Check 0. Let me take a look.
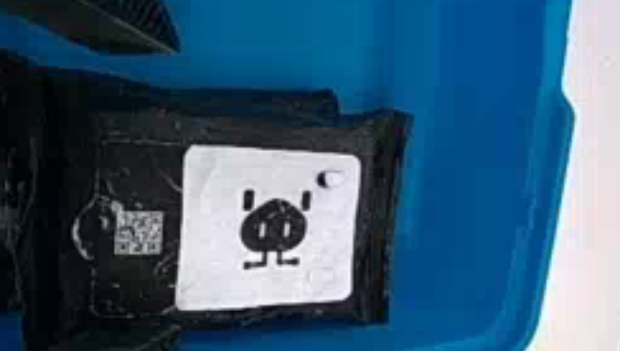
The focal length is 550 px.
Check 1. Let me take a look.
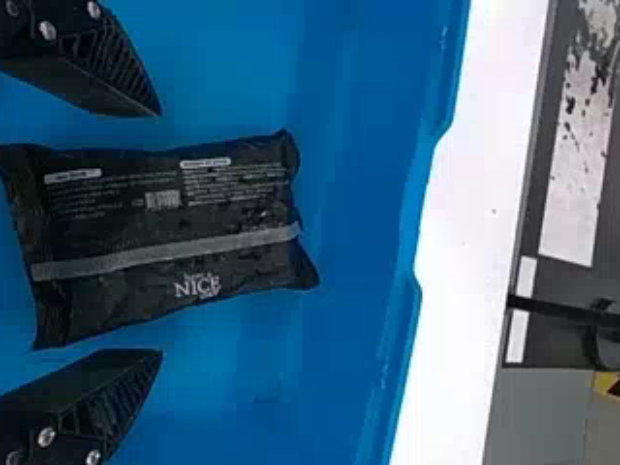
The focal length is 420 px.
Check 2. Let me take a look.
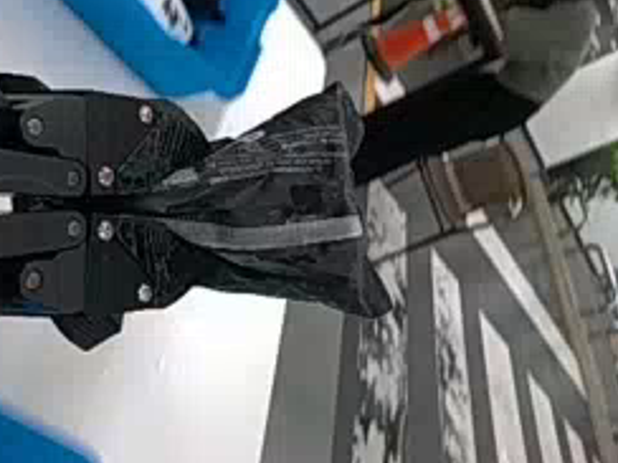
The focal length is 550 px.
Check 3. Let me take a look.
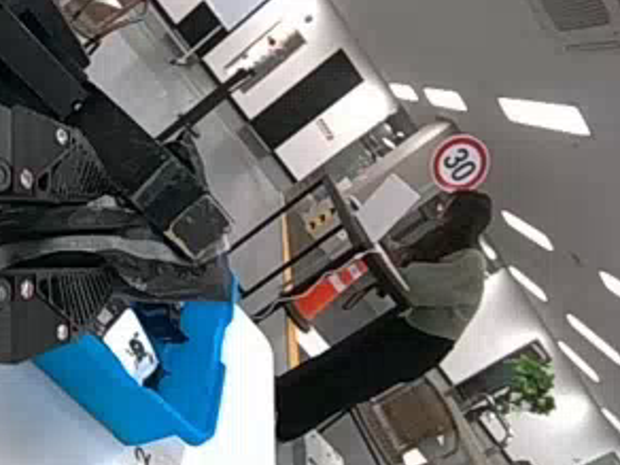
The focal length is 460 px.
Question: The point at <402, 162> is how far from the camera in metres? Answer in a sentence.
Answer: In camera coordinates, the point at <402, 162> has a depth of 5.126 meters.

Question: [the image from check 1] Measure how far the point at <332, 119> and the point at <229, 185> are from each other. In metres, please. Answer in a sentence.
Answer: The estimated distance from the point at <229, 185> to the point at <332, 119> is 0.094 meters.

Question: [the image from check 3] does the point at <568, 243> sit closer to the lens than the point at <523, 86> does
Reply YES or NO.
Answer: NO

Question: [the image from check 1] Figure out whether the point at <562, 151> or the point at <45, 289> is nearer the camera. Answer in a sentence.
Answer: Weighing the point at <45, 289> against the point at <562, 151> for camera distance, the nearer is the point at <45, 289>.

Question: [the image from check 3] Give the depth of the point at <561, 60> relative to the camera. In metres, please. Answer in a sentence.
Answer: In camera coordinates, the point at <561, 60> has a depth of 3.227 meters.

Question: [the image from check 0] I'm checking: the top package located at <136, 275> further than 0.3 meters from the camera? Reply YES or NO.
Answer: NO

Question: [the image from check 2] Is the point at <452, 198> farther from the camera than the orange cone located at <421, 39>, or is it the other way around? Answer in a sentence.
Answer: When the point at <452, 198> and the orange cone located at <421, 39> are compared by camera distance, the farther is the orange cone located at <421, 39>.

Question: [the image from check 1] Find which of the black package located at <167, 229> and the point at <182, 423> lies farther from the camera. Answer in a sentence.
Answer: Between the black package located at <167, 229> and the point at <182, 423>, the greater distance from the camera belongs to the point at <182, 423>.

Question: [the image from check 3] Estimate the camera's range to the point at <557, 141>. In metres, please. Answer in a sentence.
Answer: The distance from the camera to the point at <557, 141> comes out to 3.926 meters.

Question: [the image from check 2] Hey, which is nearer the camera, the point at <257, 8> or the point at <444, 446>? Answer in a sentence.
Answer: From the camera's viewpoint, the closer of the point at <257, 8> and the point at <444, 446> is the point at <257, 8>.

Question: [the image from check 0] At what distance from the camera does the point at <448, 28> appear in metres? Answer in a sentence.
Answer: The point at <448, 28> appears at a camera distance of 0.267 meters.

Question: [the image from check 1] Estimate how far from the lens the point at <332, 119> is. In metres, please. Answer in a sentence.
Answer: Measured from the camera, the point at <332, 119> is 0.270 meters away.

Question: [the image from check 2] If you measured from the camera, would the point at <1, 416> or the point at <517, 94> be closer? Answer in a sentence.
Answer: Of the two, the point at <1, 416> and the point at <517, 94>, the one nearest the camera is the point at <1, 416>.

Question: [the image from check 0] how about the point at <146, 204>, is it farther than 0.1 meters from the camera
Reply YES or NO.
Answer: YES

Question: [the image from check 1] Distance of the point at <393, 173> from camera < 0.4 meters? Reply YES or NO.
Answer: YES

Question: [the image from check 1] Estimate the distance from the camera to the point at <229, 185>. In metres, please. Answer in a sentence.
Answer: By my estimate, the point at <229, 185> is 0.212 meters from the camera.

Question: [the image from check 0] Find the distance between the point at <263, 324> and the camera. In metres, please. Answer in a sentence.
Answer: The point at <263, 324> is at a depth of 0.227 meters.

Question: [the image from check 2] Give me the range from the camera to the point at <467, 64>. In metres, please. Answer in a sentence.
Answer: The depth of the point at <467, 64> is 1.899 meters.

